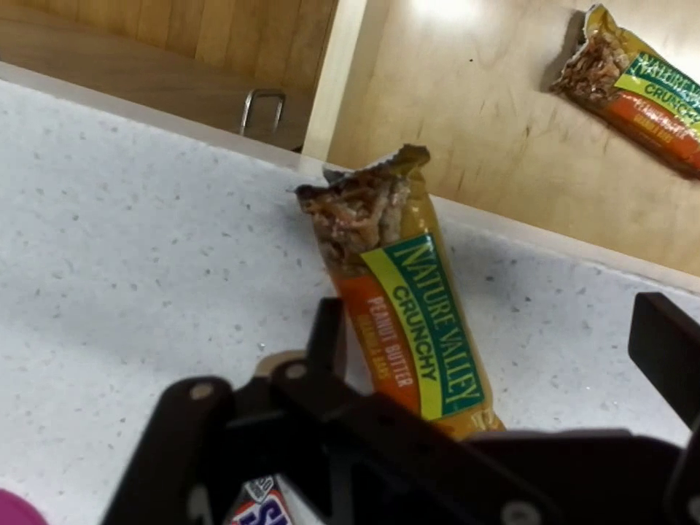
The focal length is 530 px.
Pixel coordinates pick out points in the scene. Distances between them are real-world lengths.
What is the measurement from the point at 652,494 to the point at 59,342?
8.99 inches

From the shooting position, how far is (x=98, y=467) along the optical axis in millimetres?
251

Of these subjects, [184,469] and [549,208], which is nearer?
[184,469]

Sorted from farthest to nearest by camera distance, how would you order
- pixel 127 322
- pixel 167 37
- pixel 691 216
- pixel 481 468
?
pixel 167 37 → pixel 691 216 → pixel 127 322 → pixel 481 468

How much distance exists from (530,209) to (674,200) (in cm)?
9.0

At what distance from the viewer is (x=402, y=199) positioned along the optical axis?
17.2cm

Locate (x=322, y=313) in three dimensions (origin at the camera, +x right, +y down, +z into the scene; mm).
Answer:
(-7, 14, 144)

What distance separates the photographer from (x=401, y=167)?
0.171 metres

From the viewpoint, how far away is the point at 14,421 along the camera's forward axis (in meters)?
0.250

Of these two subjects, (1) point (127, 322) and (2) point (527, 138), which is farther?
(2) point (527, 138)

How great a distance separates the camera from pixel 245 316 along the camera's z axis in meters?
0.217

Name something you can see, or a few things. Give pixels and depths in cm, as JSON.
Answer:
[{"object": "gold-and-orange wrapped granola bar", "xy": [413, 313], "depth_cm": 17.9}]

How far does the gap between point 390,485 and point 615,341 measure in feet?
0.488

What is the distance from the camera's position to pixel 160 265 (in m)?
0.216

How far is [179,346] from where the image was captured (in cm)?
22.6

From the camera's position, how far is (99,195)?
8.28 inches

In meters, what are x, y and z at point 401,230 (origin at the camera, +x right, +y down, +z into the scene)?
(0.017, -0.011, 0.172)

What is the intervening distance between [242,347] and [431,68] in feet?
0.677
